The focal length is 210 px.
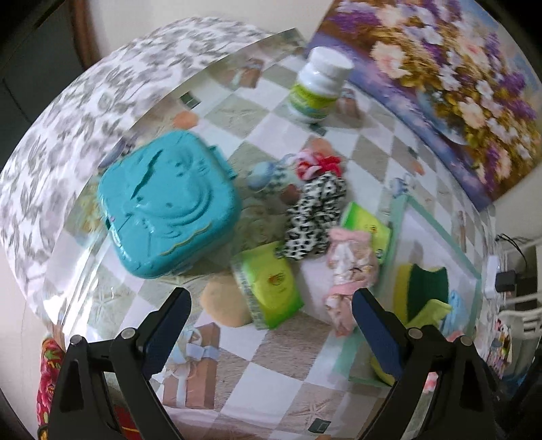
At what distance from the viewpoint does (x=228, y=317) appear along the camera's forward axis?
0.528 feet

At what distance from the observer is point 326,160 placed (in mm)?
212

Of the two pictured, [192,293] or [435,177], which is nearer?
[192,293]

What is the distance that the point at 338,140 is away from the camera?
25.7cm

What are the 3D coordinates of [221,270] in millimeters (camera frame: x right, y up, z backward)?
(-44, -34, -184)

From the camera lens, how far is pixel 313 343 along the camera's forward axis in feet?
0.606

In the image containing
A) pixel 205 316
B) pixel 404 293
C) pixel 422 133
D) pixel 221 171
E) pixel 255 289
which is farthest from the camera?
pixel 422 133

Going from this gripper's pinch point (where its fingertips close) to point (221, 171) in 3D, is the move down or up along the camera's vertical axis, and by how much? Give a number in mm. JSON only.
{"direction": "up", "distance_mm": 70}

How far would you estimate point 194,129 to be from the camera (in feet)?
0.692

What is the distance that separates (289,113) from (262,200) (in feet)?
0.462

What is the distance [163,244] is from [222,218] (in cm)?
3.4

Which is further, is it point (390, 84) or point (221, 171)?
point (390, 84)

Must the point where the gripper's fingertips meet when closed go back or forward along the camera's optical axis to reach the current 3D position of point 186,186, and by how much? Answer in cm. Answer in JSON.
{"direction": "back", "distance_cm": 2.6}

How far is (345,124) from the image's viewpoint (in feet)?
0.886

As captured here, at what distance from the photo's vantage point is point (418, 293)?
19.0 cm

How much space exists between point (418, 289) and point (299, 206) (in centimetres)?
17.4

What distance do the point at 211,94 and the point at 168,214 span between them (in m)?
0.216

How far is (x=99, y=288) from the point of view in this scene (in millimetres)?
149

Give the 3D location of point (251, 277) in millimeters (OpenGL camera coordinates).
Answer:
(-13, -33, -151)

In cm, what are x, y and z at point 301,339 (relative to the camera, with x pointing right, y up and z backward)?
(3.1, -10.5, -18.3)

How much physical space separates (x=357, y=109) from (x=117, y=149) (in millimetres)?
361

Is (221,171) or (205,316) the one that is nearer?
(221,171)

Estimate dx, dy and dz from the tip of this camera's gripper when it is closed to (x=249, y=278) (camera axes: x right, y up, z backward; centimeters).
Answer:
(-1.5, 0.1, -2.1)

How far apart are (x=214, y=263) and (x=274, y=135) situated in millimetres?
164

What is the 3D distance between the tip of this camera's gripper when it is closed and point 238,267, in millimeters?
36

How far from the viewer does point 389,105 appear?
0.313 meters

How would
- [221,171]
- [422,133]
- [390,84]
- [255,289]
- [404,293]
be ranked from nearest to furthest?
[221,171] < [255,289] < [404,293] < [390,84] < [422,133]
